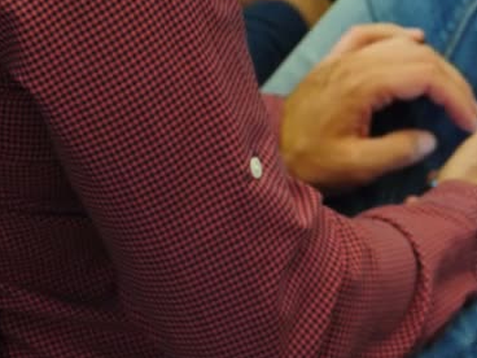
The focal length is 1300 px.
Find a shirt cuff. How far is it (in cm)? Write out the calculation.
Pixel: (449, 248)
Endpoints: (430, 339), (453, 182)
Span in pixels = √((453 - 430)² + (339 - 182)²) = 159 px
Actual span ≈ 10.5 cm
Distance = focal length · actual span / span in pixels = 1300 · 10.5 / 159 = 85.8 cm
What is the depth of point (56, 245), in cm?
73.3
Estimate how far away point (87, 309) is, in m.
0.76
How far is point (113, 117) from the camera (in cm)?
66.6
